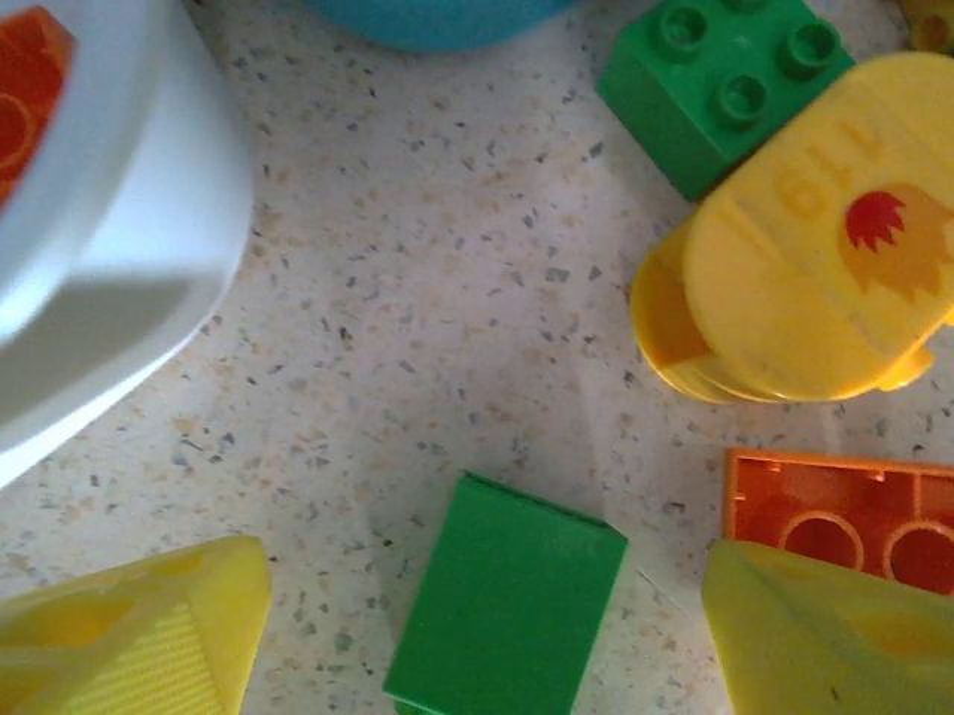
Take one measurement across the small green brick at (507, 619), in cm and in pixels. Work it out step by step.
Real size ≈ 3.1 cm
Edge pixels: (419, 587), (590, 650)
Size in the image = √((590 - 419)² + (650 - 587)²) = 182 px
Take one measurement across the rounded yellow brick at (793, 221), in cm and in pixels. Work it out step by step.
Real size ≈ 4.3 cm
Edge pixels: (793, 121), (793, 399)
Size in the image = 399 - 121 = 278 px
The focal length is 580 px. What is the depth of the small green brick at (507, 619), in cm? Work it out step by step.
Distance = focal length · real size / size in the image = 580 · 3.1 / 182 = 9.9 cm
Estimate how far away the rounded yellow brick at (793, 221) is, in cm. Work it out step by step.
Distance = focal length · real size / size in the image = 580 · 4.3 / 278 = 9.0 cm
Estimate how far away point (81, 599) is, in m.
0.071
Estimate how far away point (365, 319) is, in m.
0.117
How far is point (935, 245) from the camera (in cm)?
8.8
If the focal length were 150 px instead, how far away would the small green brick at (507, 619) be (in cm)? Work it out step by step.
Distance = focal length · real size / size in the image = 150 · 3.1 / 182 = 2.6 cm
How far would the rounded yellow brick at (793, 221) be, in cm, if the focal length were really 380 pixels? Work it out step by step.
Distance = focal length · real size / size in the image = 380 · 4.3 / 278 = 5.9 cm
